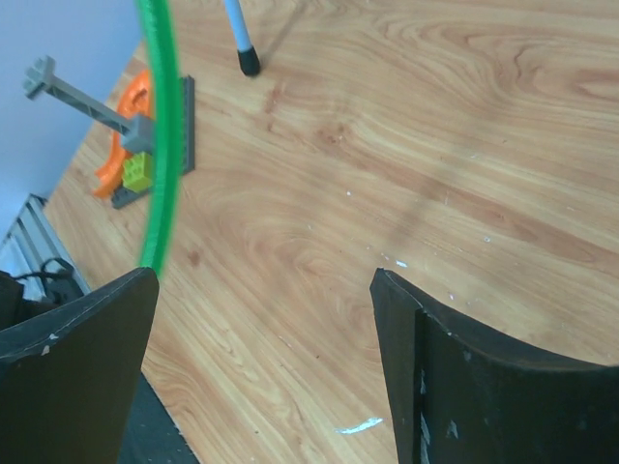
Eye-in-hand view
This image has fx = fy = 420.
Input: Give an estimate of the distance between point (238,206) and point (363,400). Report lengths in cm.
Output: ~19.6 cm
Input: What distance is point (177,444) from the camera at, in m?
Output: ~0.327 m
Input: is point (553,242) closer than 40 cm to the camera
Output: yes
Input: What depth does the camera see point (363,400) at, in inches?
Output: ~10.4 in
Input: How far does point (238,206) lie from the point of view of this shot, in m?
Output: ~0.374 m
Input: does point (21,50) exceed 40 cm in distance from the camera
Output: yes
